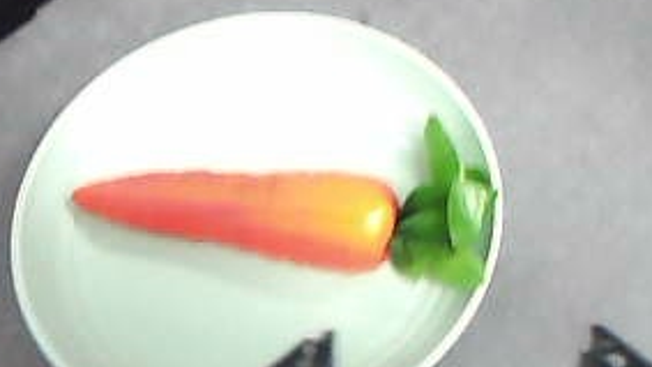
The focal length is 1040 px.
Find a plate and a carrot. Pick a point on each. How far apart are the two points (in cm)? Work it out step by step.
Plate: at (157, 324), depth ≈ 42.3 cm
Carrot: at (332, 220), depth ≈ 42.3 cm
Offset across the image ≈ 8.2 cm
Depth offset = 42.3 - 42.3 = 0.0 cm
Total distance = sqrt(offset across the image^2 + depth offset^2) = sqrt(8.2^2 + 0.0^2) = 8.2 cm
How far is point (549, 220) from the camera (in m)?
0.458
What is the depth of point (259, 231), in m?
0.424
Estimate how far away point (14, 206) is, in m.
0.461
